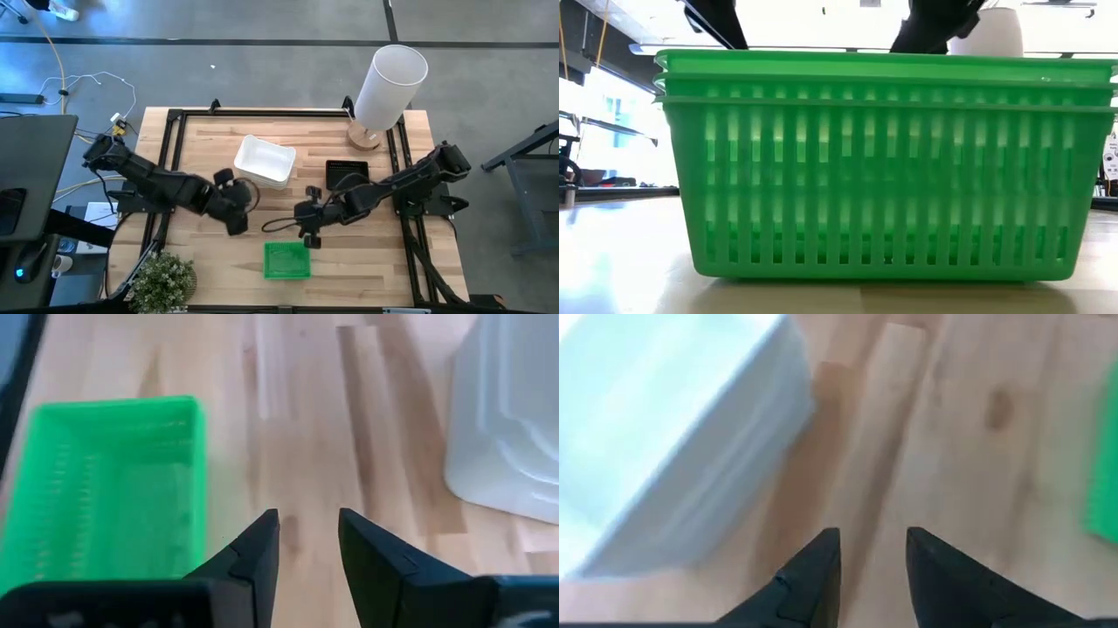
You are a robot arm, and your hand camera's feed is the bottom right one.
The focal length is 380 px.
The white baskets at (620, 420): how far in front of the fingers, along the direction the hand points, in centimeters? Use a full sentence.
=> Projected onto the approach axis, the distance from the fingertips to the white baskets at (620, 420) comes to 19.4 cm.
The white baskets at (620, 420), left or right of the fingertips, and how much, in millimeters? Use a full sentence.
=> Laterally, the white baskets at (620, 420) lies away from the gripper tips by 186 mm left.
